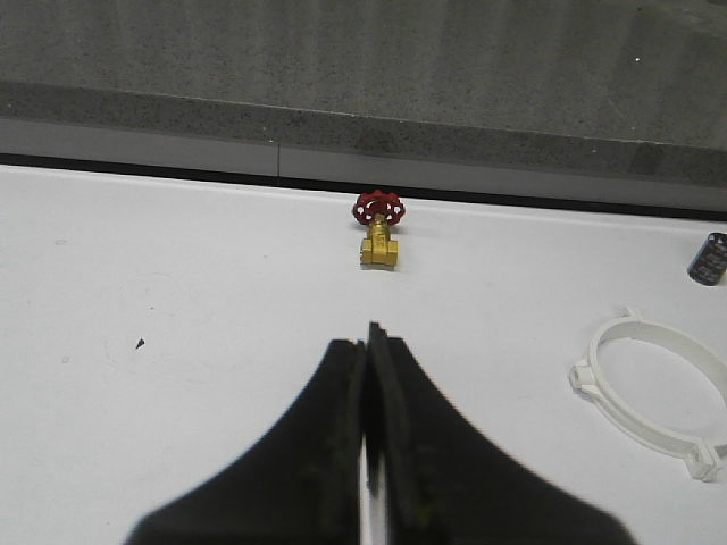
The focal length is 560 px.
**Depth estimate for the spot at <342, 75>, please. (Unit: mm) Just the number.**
620

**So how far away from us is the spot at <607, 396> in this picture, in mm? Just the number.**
424

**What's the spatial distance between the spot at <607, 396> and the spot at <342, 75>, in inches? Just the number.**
16.4

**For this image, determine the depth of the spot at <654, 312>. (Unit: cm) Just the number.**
51.7

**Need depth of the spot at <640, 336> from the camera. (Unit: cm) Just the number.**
49.0

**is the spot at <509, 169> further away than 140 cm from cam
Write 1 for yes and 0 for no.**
0

